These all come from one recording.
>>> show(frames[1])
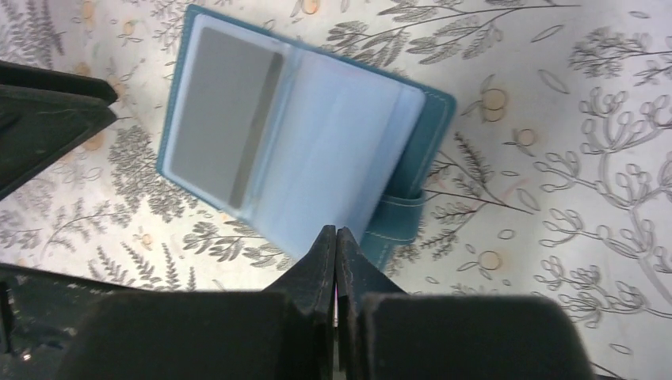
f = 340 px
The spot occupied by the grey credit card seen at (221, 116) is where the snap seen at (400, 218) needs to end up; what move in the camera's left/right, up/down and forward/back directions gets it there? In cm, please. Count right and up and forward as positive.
[-9.0, 5.2, 3.1]
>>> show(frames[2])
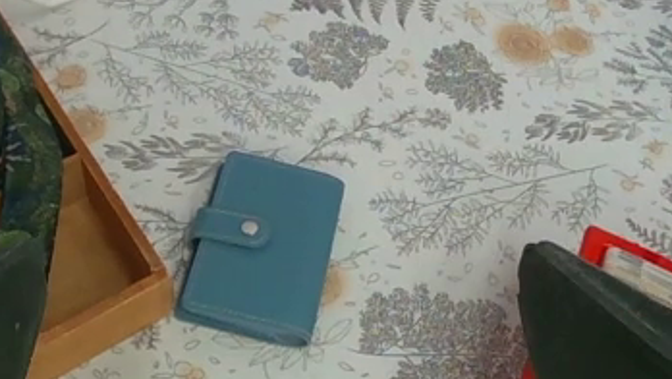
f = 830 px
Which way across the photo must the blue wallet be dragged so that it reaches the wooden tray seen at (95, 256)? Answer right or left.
left
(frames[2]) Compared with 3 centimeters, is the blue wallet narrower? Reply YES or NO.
NO
